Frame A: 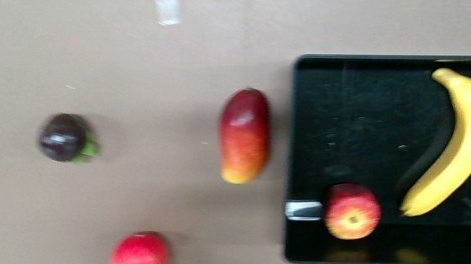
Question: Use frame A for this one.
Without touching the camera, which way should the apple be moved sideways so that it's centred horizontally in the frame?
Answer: left

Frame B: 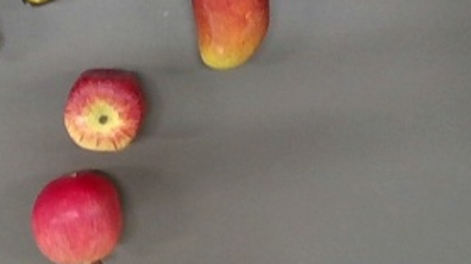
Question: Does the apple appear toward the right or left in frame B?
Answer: left

